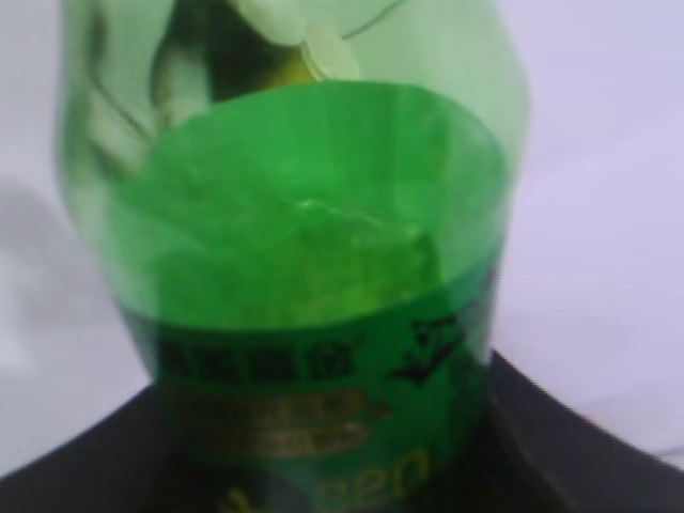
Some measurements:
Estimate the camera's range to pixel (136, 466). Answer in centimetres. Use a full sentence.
The depth of pixel (136, 466) is 6.4cm.
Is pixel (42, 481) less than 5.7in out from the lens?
Yep.
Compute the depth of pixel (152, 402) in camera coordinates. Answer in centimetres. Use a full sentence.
Relative to the camera, pixel (152, 402) sits at a depth of 8.1cm.
